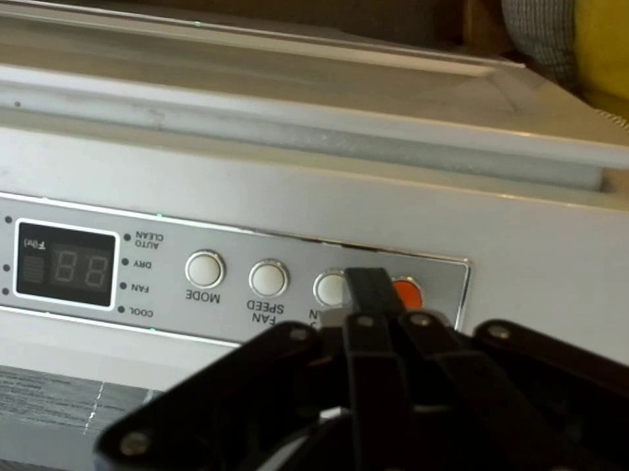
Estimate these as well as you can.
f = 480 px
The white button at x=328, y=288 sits 7.5 inches from the camera.
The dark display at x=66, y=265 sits 7.4 inches from the camera.
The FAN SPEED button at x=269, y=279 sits 7.4 inches from the camera.
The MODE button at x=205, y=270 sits 7.4 inches from the camera.
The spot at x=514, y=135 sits 7.5 inches from the camera.
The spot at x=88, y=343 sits 7.6 inches from the camera.
